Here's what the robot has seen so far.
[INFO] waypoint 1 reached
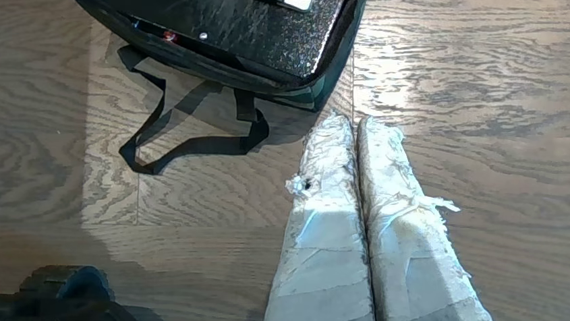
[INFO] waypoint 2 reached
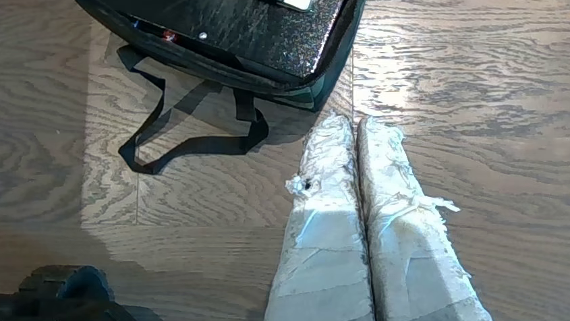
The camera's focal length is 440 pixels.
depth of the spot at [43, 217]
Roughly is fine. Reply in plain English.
Close to 615 mm.
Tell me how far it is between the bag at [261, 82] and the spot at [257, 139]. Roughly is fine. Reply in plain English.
They're about 148 mm apart.
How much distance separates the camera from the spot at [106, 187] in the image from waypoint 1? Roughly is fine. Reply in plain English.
609 mm.
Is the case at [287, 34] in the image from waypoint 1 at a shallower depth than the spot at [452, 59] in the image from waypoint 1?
yes
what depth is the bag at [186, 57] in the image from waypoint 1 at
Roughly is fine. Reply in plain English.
I'd say 454 mm.
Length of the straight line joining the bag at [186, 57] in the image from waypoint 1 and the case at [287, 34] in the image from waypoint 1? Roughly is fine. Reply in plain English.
It's about 107 mm.
